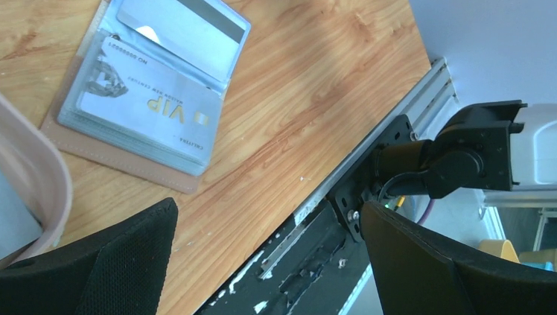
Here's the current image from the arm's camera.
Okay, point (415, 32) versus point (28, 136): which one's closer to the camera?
Point (28, 136).
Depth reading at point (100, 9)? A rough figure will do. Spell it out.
Twenty-one centimetres.
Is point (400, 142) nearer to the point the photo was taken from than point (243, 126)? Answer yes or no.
No.
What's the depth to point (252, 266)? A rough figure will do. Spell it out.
Twenty-seven centimetres.
